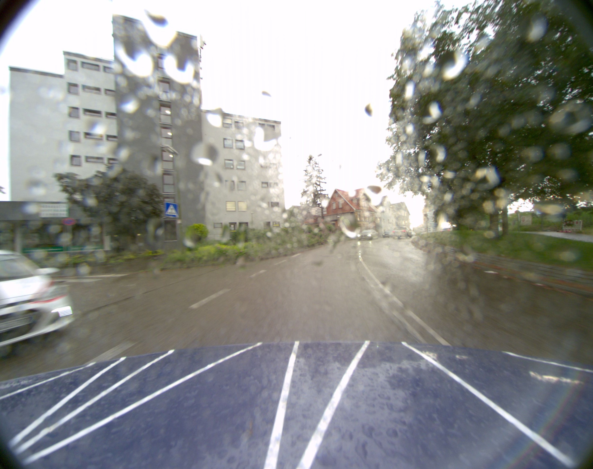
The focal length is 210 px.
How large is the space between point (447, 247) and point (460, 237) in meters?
7.66

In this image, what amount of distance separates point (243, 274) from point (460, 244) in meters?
11.8

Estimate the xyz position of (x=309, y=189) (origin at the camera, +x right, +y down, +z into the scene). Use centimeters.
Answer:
(337, -1325, 5904)

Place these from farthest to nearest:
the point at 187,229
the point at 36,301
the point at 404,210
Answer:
1. the point at 404,210
2. the point at 187,229
3. the point at 36,301

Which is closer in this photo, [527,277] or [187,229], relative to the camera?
[527,277]

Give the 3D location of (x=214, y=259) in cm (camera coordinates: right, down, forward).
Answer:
(-440, 121, 1101)

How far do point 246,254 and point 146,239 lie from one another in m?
17.8

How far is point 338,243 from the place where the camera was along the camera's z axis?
23581 mm

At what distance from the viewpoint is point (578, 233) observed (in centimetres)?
1850

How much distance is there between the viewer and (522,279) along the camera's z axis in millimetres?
6044

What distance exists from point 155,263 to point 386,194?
172 ft

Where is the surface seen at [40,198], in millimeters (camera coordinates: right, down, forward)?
(-27652, -4117, 22361)

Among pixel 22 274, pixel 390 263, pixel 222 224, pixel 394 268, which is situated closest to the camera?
pixel 22 274

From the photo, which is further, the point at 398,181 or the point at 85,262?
the point at 398,181

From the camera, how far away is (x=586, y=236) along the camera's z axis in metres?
16.7

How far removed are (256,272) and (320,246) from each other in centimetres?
1115

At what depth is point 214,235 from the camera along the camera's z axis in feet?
85.8

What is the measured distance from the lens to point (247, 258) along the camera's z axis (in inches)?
469

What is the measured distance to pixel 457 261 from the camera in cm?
920

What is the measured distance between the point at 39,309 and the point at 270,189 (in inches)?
1056

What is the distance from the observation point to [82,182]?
13223 mm

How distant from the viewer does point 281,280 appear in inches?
292
